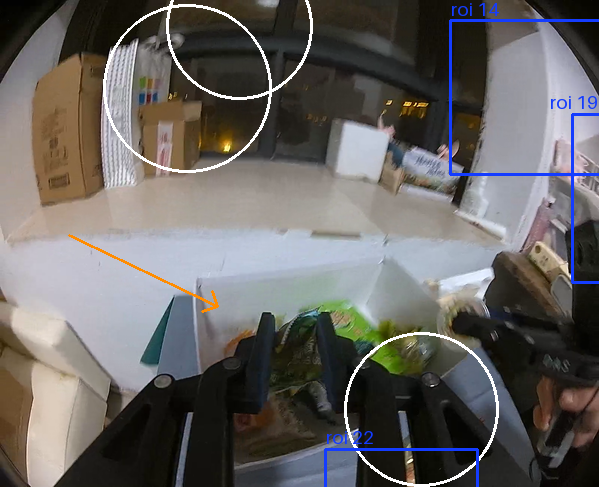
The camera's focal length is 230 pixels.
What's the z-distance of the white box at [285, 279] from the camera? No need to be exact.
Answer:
0.29 m.
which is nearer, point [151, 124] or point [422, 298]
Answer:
Point [422, 298].
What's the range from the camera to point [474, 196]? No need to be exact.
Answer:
0.60 m.
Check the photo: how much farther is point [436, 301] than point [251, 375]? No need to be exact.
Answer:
0.19 m.
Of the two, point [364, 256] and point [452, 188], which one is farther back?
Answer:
Point [452, 188].
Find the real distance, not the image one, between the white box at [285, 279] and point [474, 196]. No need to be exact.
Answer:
0.75 m.
